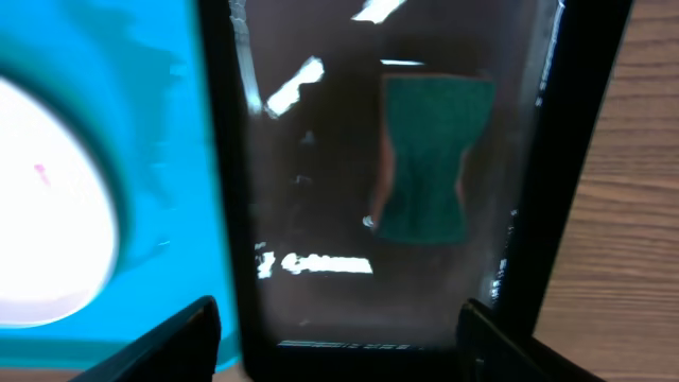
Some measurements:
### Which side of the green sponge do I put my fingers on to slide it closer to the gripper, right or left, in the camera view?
right

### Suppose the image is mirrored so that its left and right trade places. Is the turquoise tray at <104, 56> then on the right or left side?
right

